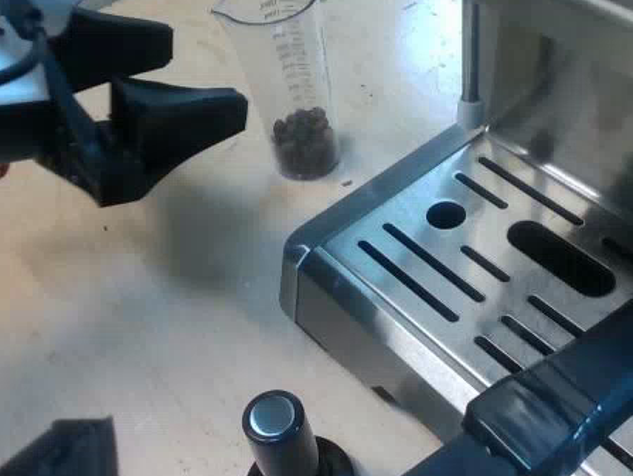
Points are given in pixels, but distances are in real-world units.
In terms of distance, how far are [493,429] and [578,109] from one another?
0.213m

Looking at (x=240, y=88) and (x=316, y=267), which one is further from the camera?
(x=240, y=88)

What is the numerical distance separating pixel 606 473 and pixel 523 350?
6.2 cm

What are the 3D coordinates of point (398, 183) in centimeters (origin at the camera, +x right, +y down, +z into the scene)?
(4.1, -2.7, 43.4)

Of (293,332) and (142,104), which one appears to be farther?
(293,332)

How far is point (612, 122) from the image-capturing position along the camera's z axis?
370 millimetres

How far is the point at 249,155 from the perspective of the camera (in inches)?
21.73

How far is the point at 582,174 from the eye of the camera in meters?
0.403

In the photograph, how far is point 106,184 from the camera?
379mm

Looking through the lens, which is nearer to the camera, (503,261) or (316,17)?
(503,261)

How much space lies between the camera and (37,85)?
38.9 cm

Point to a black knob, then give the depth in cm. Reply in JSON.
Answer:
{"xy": [279, 461], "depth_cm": 34.0}

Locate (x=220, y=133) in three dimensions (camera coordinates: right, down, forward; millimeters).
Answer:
(-48, -52, 435)

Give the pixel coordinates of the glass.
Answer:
(286, 70)

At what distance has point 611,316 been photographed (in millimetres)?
232

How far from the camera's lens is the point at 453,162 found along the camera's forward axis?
1.431 ft

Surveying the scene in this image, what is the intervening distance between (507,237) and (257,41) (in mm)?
166

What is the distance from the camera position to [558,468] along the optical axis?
0.208m

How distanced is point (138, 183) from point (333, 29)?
0.282 meters
